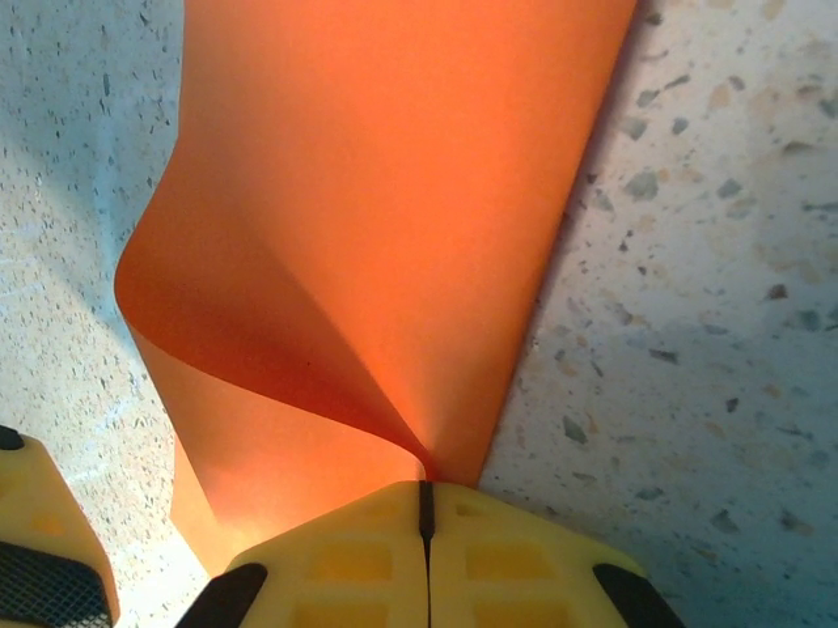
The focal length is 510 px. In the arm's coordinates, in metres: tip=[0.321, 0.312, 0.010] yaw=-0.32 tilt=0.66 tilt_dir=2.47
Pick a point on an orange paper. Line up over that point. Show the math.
Orange paper: at (335, 255)
Going straight down, the gripper lands at: (436, 502)
Gap right in the image ≈ -0.020 m
Gap up in the image ≈ 0.045 m
Image right, in the arm's axes = (cos(yaw), sin(yaw)) = (cos(-0.32), sin(-0.32)) = (0.949, -0.315)
Image up, in the arm's axes = (-sin(yaw), cos(yaw)) = (0.315, 0.949)
Move = gap right · image right + gap up · image up = -0.020 · (0.949, -0.315) + 0.045 · (0.315, 0.949) = (-0.005, 0.049) m
New position = tip + move = (0.321, 0.312) + (-0.005, 0.049) = (0.316, 0.361) m
Distance to move = √((-0.005)² + 0.049²) = 0.049 m
Lined up before moving (within 0.02 m)? 0.049 ≥ 0.02, so no
